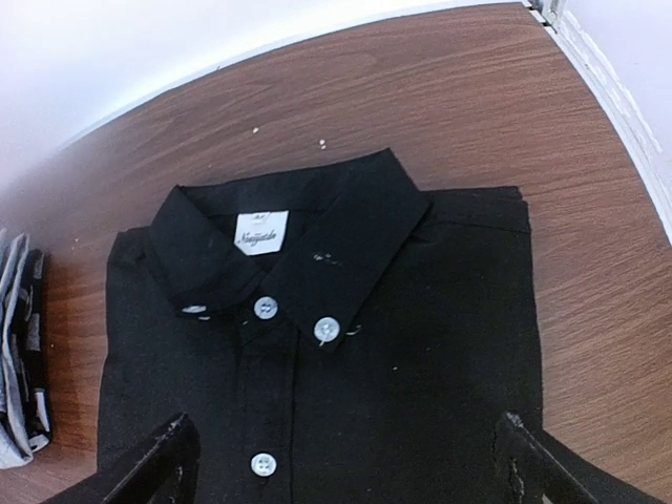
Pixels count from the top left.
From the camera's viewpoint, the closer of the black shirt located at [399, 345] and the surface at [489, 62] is the black shirt located at [399, 345].
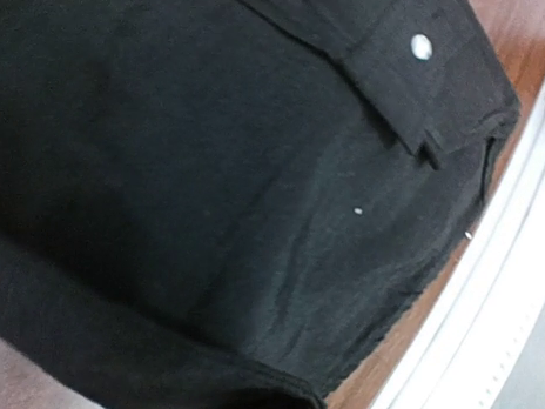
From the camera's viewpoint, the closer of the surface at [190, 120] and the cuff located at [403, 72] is the surface at [190, 120].
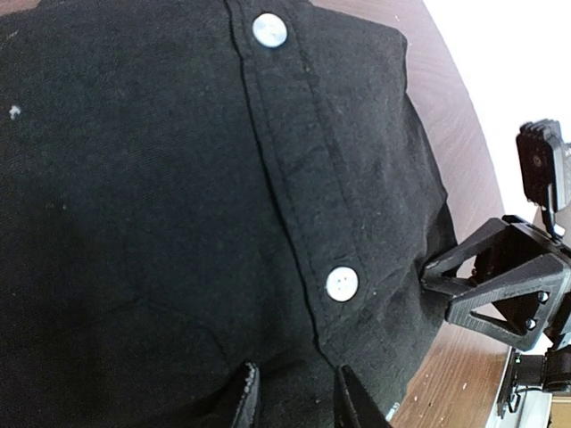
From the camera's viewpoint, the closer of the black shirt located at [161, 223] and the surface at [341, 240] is the black shirt located at [161, 223].
